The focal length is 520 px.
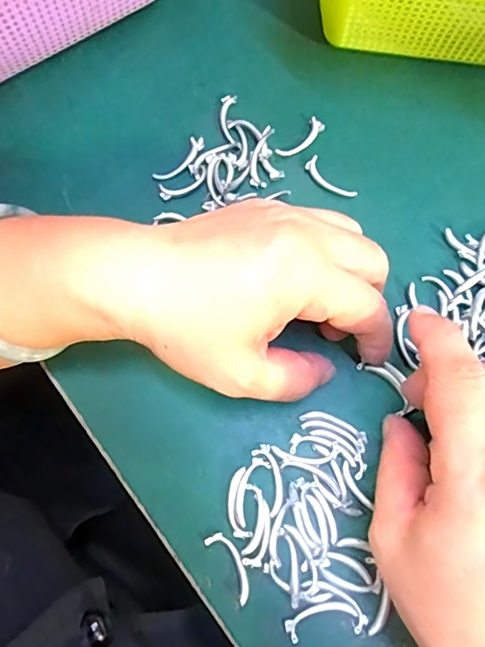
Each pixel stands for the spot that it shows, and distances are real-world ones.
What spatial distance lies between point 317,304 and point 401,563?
9.6 cm

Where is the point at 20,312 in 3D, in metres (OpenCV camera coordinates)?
(-0.087, -0.004, 0.204)

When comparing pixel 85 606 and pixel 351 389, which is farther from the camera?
pixel 351 389

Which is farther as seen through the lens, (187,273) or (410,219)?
(410,219)

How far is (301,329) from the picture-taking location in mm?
252

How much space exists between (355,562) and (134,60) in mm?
285

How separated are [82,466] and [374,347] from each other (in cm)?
21.7

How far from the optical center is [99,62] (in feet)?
0.964

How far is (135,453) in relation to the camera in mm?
239

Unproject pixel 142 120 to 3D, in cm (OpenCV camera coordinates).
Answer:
(-5.4, -11.1, 28.3)

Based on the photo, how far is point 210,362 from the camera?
0.201 meters

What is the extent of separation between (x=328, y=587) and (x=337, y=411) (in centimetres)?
7.5

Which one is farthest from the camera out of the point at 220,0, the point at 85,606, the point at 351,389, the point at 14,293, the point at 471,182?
the point at 220,0

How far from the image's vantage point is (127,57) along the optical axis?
0.970ft

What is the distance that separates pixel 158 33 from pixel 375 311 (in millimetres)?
220

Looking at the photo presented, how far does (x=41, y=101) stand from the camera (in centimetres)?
28.8

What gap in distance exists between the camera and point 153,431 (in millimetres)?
242

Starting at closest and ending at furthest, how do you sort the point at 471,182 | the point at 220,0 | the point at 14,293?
1. the point at 14,293
2. the point at 471,182
3. the point at 220,0

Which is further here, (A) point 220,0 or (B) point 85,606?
(A) point 220,0

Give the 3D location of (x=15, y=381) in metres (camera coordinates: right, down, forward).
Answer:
(-0.159, 0.040, 0.363)

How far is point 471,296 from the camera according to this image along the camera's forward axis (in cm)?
25.1

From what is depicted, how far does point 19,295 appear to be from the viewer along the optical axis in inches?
7.98

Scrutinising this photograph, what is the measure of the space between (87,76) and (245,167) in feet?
0.342
